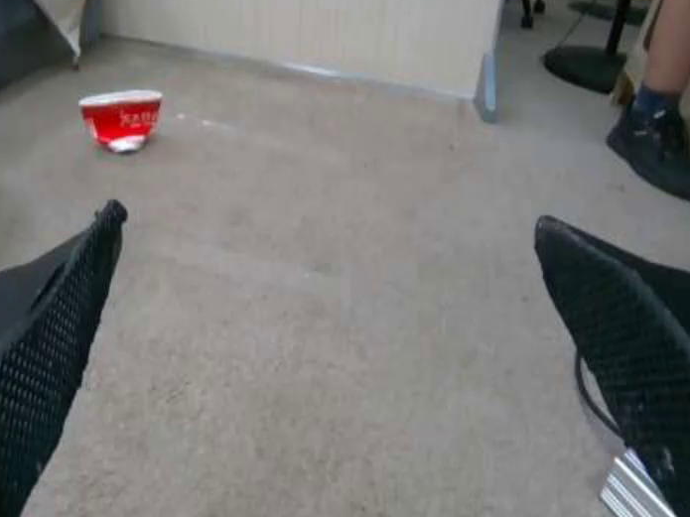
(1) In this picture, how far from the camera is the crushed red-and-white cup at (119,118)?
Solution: 954 mm
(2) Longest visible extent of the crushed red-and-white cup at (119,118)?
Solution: 137 mm
